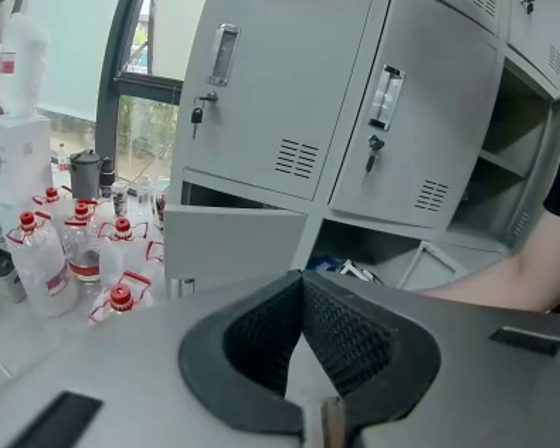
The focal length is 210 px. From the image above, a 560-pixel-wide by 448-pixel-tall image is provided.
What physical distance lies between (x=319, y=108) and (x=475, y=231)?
54.5 centimetres

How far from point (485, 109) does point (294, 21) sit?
0.42m

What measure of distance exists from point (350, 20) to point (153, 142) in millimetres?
1425

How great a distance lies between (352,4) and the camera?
22.5 cm

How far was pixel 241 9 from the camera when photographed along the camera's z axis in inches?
9.66

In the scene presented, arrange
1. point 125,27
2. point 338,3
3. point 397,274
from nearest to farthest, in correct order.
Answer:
1. point 338,3
2. point 397,274
3. point 125,27

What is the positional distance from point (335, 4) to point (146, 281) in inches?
38.60

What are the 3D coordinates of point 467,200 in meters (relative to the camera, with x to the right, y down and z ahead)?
(0.682, -0.049, 0.622)

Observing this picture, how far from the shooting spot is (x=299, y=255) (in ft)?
1.57

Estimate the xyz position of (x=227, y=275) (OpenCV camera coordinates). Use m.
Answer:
(-0.106, 0.107, 0.442)

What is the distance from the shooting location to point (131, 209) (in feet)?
3.72

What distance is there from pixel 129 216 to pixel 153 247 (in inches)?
13.10

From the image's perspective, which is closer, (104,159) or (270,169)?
(270,169)

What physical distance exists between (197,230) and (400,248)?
1.698 ft

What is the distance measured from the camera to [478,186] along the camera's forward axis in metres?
0.57

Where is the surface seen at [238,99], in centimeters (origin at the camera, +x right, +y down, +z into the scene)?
(-7.6, -21.1, 32.7)

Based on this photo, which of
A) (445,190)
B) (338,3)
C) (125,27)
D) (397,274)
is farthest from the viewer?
(125,27)

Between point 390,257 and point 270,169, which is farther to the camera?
point 390,257

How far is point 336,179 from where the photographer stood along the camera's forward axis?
1.268ft

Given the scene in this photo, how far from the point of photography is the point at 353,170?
1.174ft

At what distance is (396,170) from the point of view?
356mm

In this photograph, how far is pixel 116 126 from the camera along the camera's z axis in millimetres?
1152

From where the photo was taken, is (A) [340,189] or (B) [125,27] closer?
(A) [340,189]
